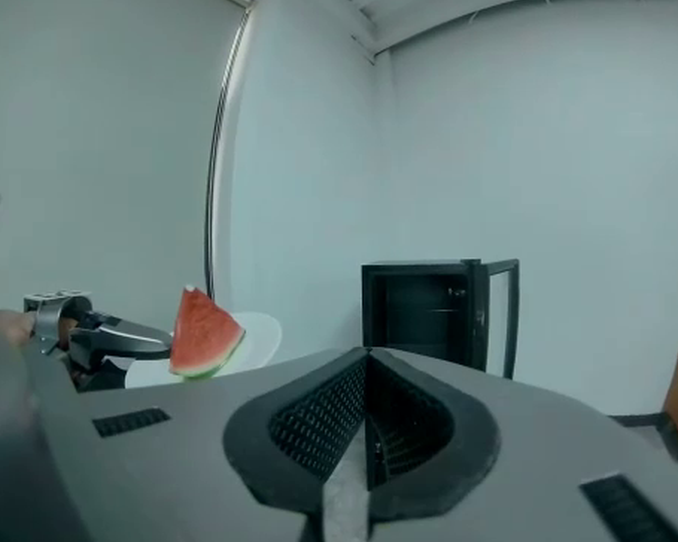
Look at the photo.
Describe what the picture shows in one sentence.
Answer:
A gripper's view of a pale-walled room shows a watermelon slice by a white plate on the left, next to another gripper, and a small black fridge standing open.
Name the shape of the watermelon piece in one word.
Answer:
Triangular
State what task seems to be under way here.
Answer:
A slice of watermelon seems to be being handled with a gripper at a plate, perhaps to go into the open fridge.
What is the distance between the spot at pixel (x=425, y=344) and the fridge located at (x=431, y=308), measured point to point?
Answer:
0.167 m
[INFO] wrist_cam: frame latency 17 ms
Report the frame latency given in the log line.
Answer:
The frame latency is 17 ms.
